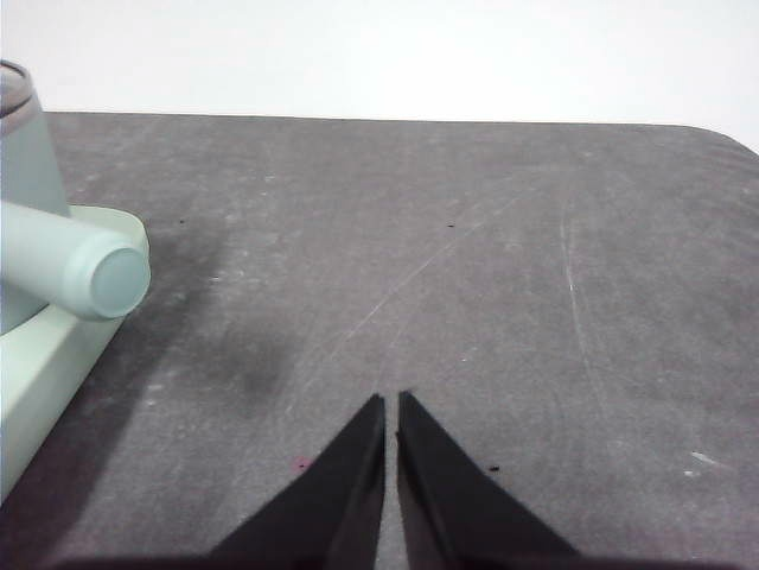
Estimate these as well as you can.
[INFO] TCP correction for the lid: left: 17.5 centimetres and up: 6.9 centimetres
